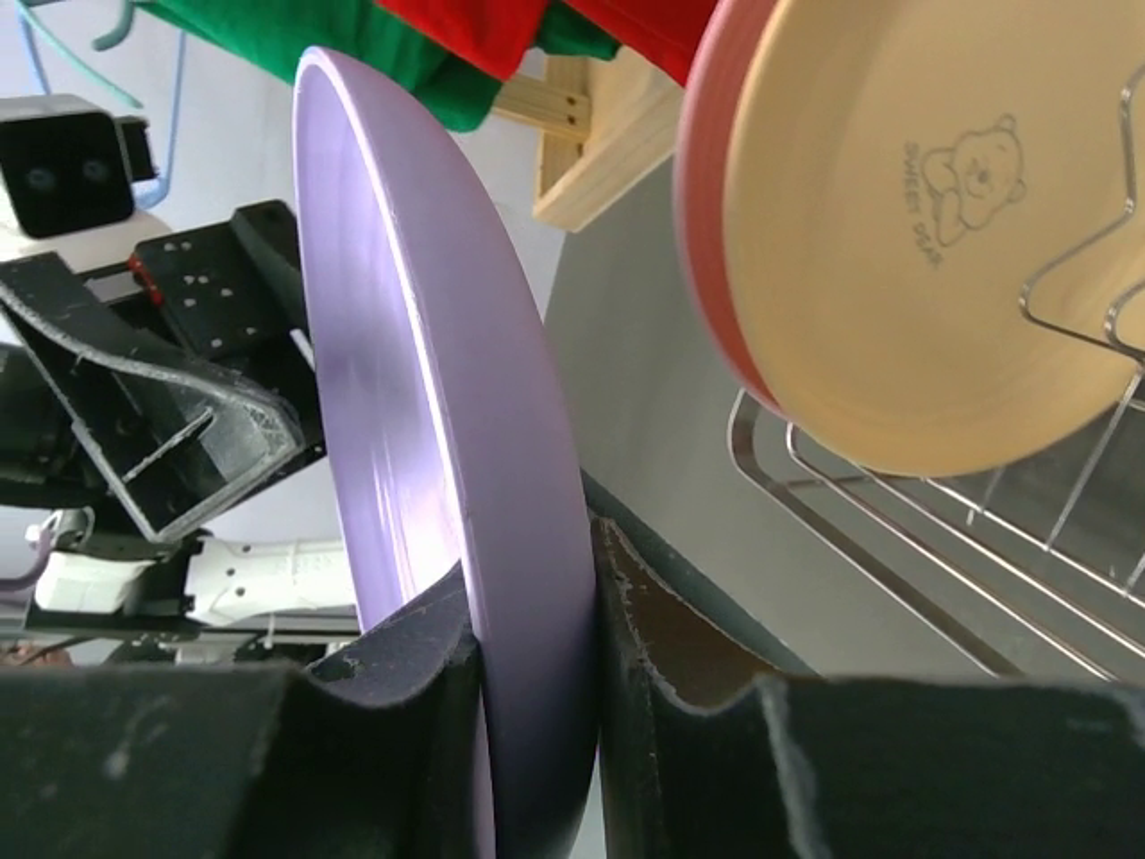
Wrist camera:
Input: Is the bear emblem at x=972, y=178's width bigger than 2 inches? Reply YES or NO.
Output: NO
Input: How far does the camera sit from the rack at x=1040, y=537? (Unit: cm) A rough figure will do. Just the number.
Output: 30
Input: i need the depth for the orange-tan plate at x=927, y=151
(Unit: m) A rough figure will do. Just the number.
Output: 0.22
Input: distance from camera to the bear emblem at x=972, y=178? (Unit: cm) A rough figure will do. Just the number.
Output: 23
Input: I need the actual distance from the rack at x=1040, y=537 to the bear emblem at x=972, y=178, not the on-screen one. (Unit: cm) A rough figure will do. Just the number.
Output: 16
